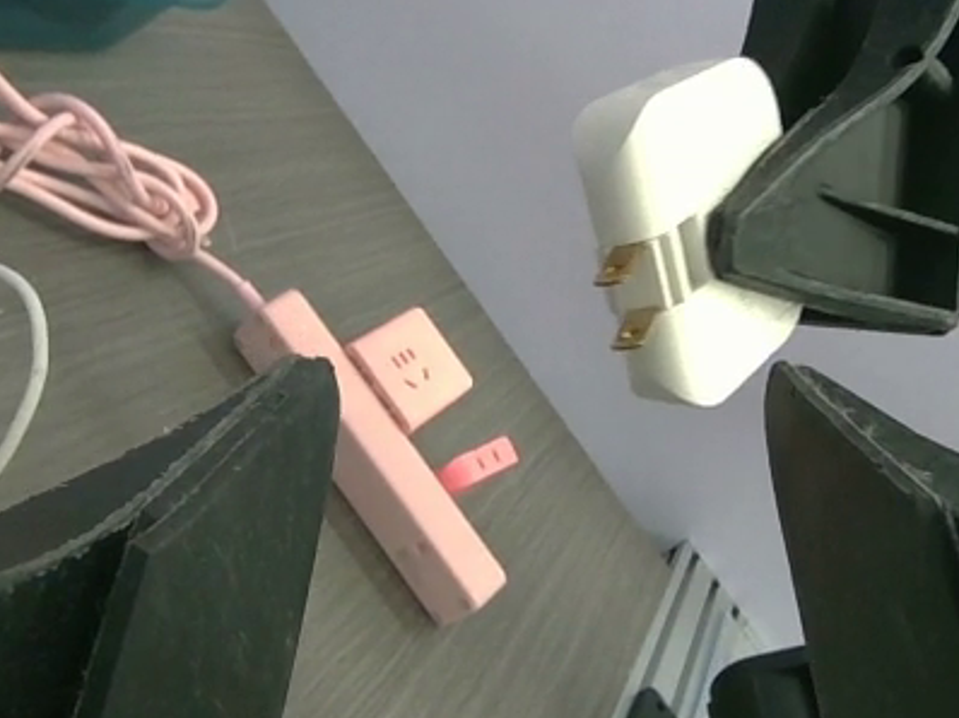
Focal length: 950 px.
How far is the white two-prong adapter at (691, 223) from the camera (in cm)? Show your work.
True size: about 6.6 cm
Endpoints: (667, 71), (720, 404)
Size in pixels = sqrt((720 - 667)^2 + (404 - 71)^2) = 337 px
Distance from the camera = focal length * true size / size in pixels = 950 * 6.6 / 337 = 18.6 cm
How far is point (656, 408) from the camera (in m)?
0.821
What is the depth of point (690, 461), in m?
0.822
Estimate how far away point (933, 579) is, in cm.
8.4
